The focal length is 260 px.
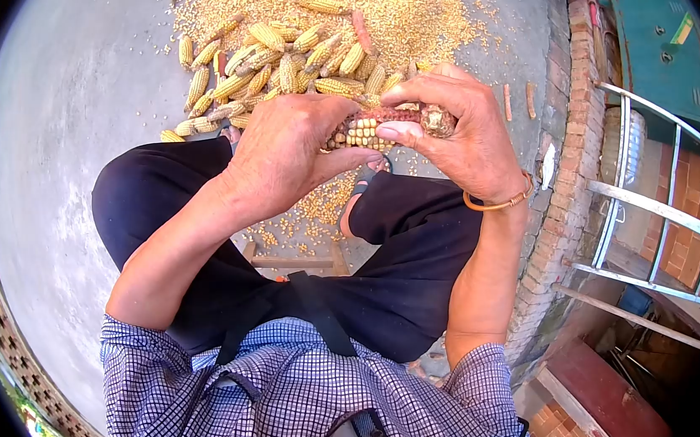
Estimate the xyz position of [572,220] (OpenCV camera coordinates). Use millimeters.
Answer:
(964, 12, 808)

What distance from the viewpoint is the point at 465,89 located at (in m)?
0.153

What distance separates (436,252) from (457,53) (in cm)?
67.2

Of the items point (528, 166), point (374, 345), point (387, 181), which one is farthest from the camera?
point (528, 166)

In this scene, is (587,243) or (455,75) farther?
(587,243)

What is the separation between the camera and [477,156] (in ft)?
0.554

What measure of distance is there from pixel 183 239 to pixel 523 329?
1.390 m

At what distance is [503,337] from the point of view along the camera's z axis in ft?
0.907

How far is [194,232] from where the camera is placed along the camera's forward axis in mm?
173

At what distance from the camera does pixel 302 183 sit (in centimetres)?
18.2

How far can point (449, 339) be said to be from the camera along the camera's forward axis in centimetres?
31.5

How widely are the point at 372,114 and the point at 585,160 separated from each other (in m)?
1.144

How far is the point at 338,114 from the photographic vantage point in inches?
6.90

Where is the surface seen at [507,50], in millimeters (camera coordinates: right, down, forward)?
(562, -605, 650)

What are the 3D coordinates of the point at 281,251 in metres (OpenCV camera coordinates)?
(-0.205, 0.100, 0.749)

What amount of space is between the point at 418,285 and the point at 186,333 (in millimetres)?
362

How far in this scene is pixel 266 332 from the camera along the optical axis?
1.029 feet

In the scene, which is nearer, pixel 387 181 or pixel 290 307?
pixel 290 307

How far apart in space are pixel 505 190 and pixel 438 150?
63 mm

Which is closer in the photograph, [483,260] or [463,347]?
[483,260]

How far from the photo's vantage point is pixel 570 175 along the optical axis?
2.520ft

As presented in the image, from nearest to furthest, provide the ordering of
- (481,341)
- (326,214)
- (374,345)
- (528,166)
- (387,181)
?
1. (481,341)
2. (374,345)
3. (387,181)
4. (326,214)
5. (528,166)

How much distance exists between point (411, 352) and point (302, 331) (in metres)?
0.181
